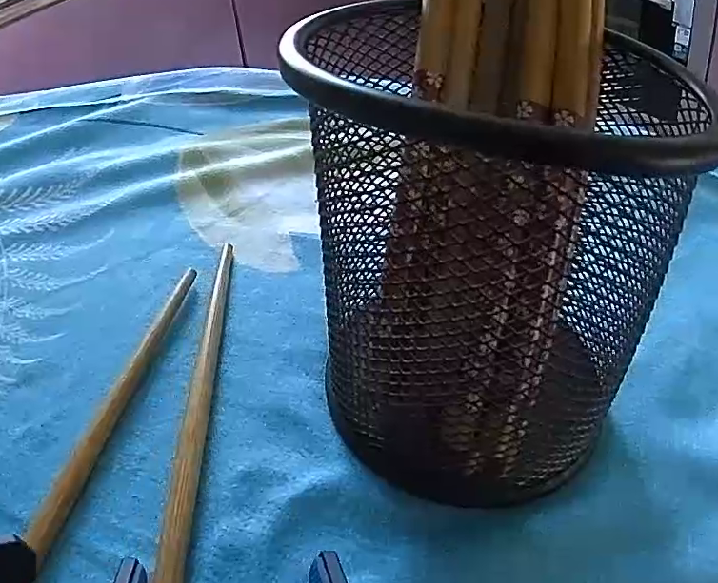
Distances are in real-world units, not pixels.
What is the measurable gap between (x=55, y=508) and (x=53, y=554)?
1.3 cm

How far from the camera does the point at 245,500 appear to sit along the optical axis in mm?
137

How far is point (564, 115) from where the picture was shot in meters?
0.12

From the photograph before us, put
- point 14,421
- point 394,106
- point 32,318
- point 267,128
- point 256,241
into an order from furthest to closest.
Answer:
point 267,128
point 256,241
point 32,318
point 14,421
point 394,106

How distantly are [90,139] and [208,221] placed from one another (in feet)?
0.41

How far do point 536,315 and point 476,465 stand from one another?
1.80 inches

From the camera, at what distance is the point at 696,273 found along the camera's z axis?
0.21 metres

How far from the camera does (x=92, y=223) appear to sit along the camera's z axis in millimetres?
236

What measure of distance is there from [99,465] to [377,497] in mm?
77

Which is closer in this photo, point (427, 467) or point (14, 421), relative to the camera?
point (427, 467)

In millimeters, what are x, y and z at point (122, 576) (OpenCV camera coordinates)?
(-44, 54, 96)

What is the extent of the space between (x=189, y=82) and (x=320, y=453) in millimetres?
271

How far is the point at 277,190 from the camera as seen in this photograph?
0.25 metres

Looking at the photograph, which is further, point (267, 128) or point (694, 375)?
point (267, 128)

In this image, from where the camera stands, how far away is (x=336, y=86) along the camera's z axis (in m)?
0.09

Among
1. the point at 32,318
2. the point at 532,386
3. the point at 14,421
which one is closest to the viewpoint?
the point at 532,386

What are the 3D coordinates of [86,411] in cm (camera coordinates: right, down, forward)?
(-8.1, 3.4, 15.8)

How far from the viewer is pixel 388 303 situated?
0.12m

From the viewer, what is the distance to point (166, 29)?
0.93 meters

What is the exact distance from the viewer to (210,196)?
0.25 m

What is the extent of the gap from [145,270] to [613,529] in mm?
178

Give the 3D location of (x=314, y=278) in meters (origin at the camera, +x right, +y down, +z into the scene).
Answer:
(-0.015, -0.005, 0.203)

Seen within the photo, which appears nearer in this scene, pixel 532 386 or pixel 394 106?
pixel 394 106
